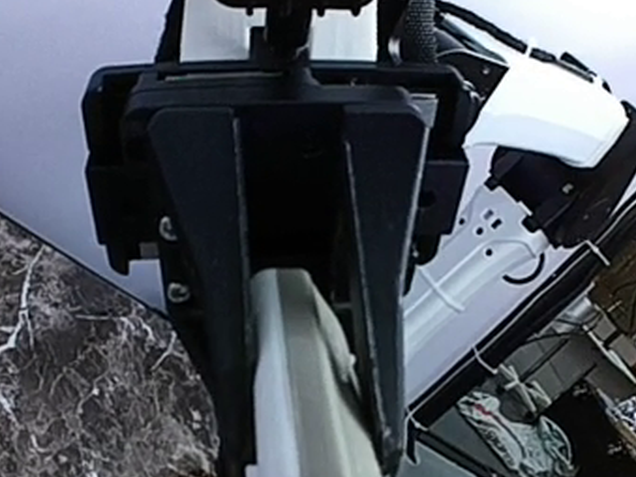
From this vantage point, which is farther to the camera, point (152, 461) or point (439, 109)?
point (152, 461)

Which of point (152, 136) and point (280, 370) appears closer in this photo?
point (280, 370)

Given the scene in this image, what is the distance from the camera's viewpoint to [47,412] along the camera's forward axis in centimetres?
46.1

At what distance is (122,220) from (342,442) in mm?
101

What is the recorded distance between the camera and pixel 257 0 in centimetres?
12.5

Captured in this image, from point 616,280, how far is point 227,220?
0.817m

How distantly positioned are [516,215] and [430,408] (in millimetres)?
437

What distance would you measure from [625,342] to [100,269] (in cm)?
71.2

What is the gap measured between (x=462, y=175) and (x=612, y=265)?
652 millimetres

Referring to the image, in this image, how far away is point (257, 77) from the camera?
159 millimetres

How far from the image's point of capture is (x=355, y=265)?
0.129m

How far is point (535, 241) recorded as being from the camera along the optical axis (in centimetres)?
47.0

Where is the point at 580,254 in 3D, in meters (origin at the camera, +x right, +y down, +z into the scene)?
(0.325, 0.014, 0.754)

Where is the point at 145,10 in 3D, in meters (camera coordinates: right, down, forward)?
(-0.169, -0.230, 0.603)

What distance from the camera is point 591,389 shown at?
3546mm

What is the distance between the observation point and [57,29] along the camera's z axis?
602 mm

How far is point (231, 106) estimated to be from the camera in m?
0.145

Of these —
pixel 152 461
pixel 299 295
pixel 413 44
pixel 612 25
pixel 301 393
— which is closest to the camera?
pixel 301 393

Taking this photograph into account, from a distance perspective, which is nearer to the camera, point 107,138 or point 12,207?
point 107,138

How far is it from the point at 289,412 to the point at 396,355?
28 millimetres

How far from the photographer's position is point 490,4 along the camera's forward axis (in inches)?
24.76

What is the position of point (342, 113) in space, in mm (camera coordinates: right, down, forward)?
(6, -29, 148)

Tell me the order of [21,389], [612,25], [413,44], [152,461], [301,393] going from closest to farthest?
[301,393] → [413,44] → [21,389] → [152,461] → [612,25]
